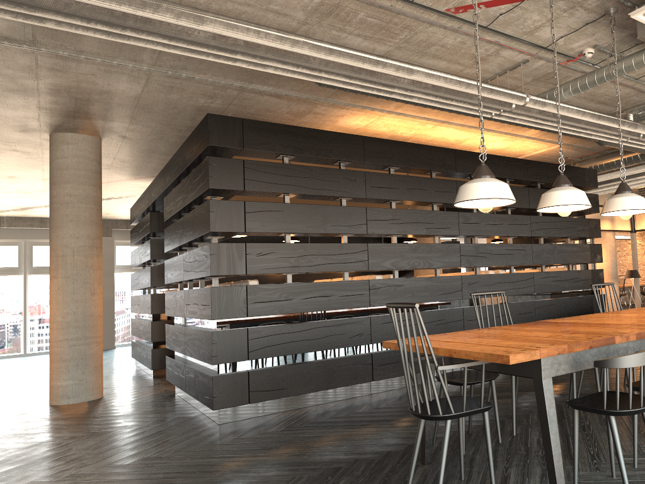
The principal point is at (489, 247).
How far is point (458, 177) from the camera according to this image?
22.0ft

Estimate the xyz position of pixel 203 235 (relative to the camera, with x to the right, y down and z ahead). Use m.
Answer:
(-2.64, -0.11, 4.84)

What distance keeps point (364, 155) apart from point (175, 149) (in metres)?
3.20

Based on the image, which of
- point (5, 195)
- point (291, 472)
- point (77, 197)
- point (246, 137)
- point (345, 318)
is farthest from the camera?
point (5, 195)

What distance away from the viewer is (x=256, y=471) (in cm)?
332

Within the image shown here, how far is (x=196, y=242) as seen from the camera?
5.42 m

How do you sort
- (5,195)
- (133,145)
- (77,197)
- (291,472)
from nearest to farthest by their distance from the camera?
(291,472), (77,197), (133,145), (5,195)

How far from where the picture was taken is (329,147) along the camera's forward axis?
5366 millimetres

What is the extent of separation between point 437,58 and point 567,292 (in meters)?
4.05

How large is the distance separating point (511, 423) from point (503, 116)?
114 inches

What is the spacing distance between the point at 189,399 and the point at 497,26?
4.83 meters

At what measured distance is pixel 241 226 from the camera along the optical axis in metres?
4.77

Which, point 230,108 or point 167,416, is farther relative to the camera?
point 230,108

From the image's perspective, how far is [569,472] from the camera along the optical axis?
9.83ft

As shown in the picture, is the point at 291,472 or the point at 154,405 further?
the point at 154,405

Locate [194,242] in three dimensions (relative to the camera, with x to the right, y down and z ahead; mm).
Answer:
(-3031, -51, 5407)

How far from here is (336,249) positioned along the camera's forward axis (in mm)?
5322

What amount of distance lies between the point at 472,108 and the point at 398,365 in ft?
9.25

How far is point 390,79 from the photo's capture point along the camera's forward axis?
161 inches

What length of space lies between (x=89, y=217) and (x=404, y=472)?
17.8 feet

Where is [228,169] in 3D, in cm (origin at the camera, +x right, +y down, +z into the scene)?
(-236, -70, 474)

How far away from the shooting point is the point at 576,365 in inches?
103

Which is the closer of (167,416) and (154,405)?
(167,416)
